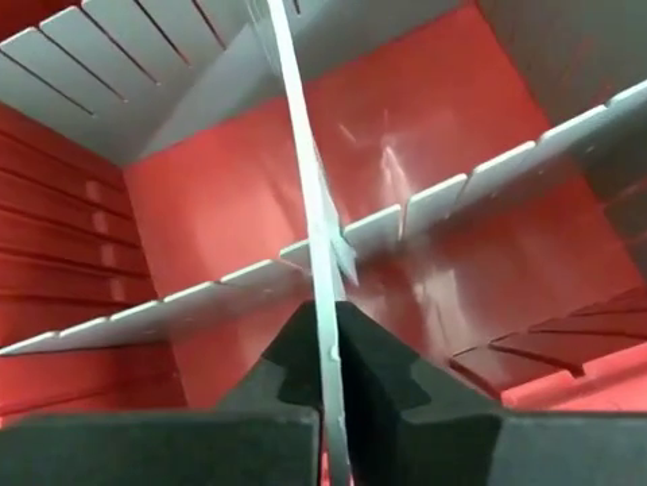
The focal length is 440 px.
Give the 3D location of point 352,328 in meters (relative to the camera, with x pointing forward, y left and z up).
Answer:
(0.088, -0.006, -0.017)

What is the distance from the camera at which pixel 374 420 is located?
0.070 meters

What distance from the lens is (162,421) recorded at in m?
0.034

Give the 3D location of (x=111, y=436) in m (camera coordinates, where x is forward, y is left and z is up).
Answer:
(0.034, 0.017, -0.016)

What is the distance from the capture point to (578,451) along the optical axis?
0.123ft

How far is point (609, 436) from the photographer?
0.122 feet

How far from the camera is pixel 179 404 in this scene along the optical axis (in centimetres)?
28.3

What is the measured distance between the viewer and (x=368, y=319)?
94mm

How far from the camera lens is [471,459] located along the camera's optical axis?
0.135 ft

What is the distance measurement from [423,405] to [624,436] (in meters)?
0.026

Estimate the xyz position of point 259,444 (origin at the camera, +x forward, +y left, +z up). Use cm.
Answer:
(3.5, 0.5, -1.6)

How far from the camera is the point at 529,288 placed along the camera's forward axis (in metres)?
0.283

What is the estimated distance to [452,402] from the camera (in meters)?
0.061
